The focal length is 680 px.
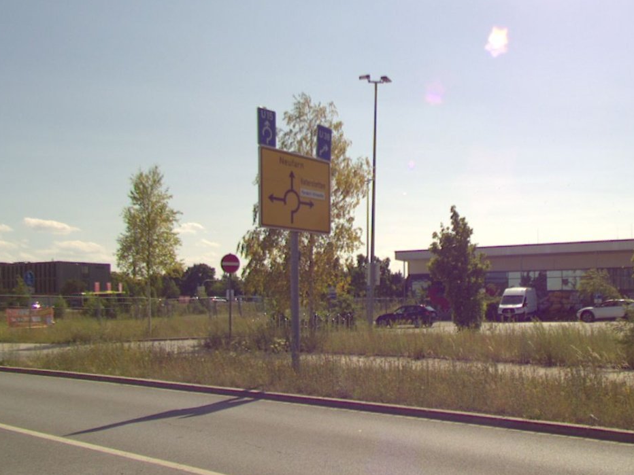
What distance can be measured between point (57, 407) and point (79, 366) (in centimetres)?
553

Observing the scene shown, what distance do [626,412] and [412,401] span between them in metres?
2.77

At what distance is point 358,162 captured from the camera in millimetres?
21335

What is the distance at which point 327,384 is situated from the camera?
1060cm

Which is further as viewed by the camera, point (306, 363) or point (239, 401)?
point (306, 363)

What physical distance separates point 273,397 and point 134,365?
5.58 m

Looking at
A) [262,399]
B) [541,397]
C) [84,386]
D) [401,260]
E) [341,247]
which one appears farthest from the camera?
[401,260]

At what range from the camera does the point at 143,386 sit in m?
12.4

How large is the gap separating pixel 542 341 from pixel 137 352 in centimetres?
901

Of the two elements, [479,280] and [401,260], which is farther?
[401,260]

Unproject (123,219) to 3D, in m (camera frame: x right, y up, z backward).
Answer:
(-7.72, 0.67, -28.02)

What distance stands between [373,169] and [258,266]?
16.2 ft

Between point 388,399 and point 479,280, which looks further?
point 479,280

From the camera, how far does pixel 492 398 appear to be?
9210 mm

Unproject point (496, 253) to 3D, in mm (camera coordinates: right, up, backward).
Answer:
(16090, -1355, -59593)

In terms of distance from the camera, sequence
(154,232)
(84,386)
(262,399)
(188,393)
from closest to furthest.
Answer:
(262,399), (188,393), (84,386), (154,232)

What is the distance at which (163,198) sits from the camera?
27904 mm

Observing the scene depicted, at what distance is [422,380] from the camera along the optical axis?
9.90 meters

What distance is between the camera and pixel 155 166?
28.1 m

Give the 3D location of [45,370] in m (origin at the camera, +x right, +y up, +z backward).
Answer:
(-5.95, -2.87, -15.27)

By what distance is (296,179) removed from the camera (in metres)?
12.6

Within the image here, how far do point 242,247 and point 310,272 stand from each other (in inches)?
104

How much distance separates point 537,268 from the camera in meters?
62.0
